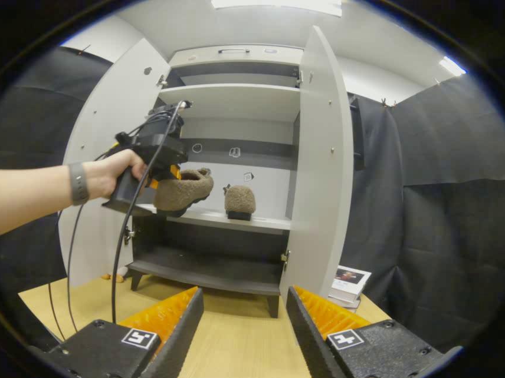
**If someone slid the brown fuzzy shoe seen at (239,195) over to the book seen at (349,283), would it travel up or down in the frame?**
Down.

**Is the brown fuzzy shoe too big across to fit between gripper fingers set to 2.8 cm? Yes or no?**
Yes.

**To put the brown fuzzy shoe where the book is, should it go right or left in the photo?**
Right.

